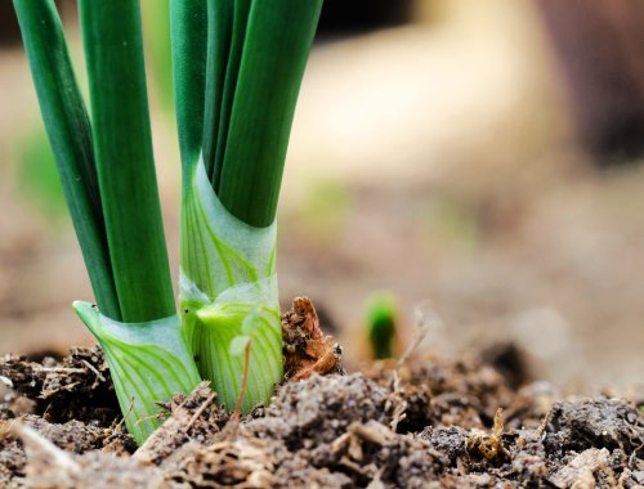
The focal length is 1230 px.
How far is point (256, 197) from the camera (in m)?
0.15
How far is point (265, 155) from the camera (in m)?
0.15
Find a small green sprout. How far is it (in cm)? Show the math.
Pixel: (381, 324)
Endpoints: (381, 292), (381, 359)
Apparent size = 359 - 292 = 67 px
Real size ~ 1.4 cm
Distance = focal length * real size / apparent size = 1230 * 1.4 / 67 = 25.7 cm
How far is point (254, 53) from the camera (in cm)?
14.5
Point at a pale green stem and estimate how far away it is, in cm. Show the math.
Pixel: (228, 295)
Endpoints: (200, 161), (251, 408)
Apparent size = sqrt((251 - 200)**2 + (408 - 161)**2) = 252 px
Real size ~ 3.2 cm
Distance = focal length * real size / apparent size = 1230 * 3.2 / 252 = 15.6 cm
